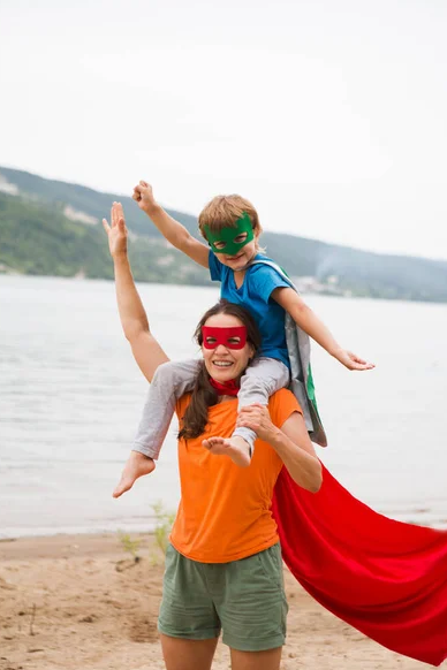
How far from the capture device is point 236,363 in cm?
350

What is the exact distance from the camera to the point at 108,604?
22.1 ft

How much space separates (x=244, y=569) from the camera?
335 centimetres

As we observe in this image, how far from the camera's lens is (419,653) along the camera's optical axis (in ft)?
14.5

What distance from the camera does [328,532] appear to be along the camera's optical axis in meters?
4.36

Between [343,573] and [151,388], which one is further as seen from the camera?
[343,573]

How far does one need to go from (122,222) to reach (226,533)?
1.42m

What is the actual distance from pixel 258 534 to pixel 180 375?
0.67 meters

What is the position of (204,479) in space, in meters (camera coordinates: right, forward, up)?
(-0.07, 3.39, -0.54)

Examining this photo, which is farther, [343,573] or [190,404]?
[343,573]

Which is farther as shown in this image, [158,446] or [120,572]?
[120,572]

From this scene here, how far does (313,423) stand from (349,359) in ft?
1.02

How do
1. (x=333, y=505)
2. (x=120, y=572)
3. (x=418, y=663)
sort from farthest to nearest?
(x=120, y=572) → (x=418, y=663) → (x=333, y=505)

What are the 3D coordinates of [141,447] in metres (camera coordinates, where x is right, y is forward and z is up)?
(-0.32, 3.57, -0.44)

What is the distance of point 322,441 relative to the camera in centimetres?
375

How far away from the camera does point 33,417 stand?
56.9 feet

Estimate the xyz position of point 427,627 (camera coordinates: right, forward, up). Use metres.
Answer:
(0.99, 4.41, -1.42)

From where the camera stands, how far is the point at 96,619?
6.42 meters

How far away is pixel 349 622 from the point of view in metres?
4.47

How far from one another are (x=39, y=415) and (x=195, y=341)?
1444 cm

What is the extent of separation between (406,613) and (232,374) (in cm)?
176

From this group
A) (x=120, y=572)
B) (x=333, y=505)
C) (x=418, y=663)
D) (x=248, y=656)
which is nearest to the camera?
(x=248, y=656)

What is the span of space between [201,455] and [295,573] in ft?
4.09
